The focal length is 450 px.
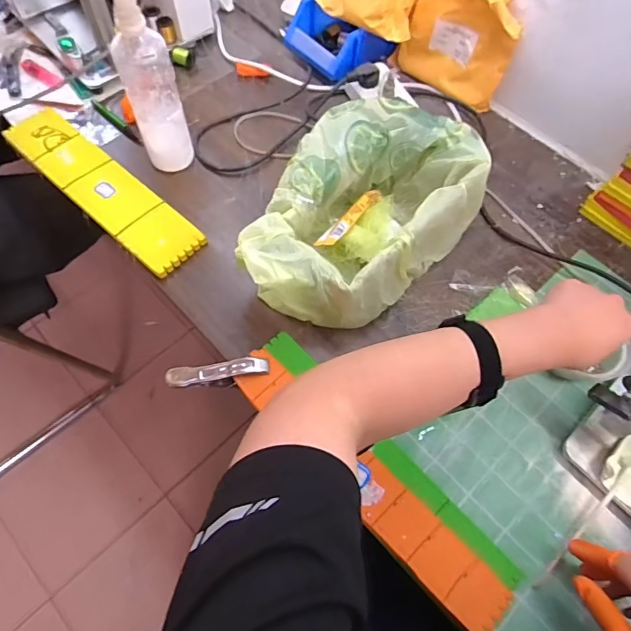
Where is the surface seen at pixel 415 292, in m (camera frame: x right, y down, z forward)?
(0.126, -0.029, 0.573)

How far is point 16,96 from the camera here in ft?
2.264

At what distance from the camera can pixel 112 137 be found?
0.661 metres

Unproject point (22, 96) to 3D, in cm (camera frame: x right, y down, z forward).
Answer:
(-44.4, -33.1, 68.8)

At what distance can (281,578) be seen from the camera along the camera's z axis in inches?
8.20

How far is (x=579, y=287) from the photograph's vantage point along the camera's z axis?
17.16 inches

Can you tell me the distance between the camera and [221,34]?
0.768 meters

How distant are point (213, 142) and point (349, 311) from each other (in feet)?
1.153

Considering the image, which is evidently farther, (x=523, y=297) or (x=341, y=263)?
(x=523, y=297)

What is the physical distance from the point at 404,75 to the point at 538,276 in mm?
401

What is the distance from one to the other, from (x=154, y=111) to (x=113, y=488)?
2.840 ft

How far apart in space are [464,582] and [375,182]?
17.97 inches

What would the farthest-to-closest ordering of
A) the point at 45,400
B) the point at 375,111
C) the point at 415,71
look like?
1. the point at 45,400
2. the point at 415,71
3. the point at 375,111

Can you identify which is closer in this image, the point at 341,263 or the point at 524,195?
the point at 341,263

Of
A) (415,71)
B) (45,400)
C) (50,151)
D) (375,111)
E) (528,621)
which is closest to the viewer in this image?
(528,621)

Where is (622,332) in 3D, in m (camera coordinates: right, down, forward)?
(0.284, 0.016, 0.421)

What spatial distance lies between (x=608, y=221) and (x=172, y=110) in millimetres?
592

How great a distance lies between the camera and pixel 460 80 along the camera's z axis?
688mm

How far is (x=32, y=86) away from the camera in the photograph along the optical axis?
27.57 inches

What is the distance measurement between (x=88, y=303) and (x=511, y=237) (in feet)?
3.707

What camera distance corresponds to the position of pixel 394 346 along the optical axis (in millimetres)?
359

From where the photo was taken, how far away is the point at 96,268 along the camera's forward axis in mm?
1291

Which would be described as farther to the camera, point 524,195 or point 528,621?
point 524,195
